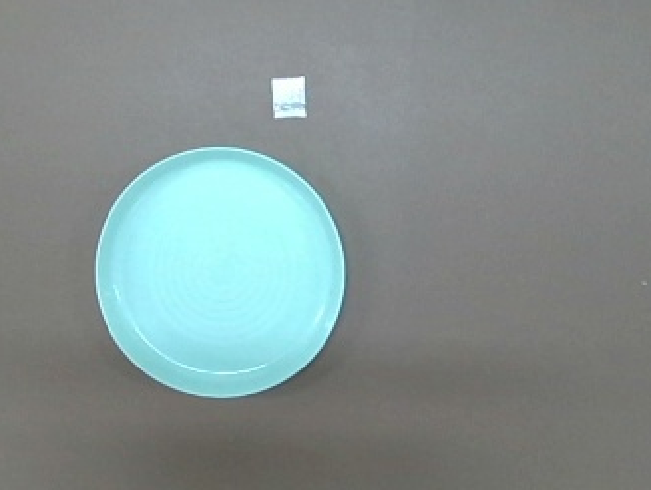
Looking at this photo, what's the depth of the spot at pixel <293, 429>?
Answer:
23.1 in.
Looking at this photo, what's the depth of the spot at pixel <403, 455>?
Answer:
23.2 in.
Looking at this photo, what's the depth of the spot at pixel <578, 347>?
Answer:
23.1 in.
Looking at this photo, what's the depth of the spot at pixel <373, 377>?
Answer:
23.0 in.
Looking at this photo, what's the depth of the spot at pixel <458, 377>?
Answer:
23.1 in.
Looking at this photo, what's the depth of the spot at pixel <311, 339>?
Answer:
22.4 in.
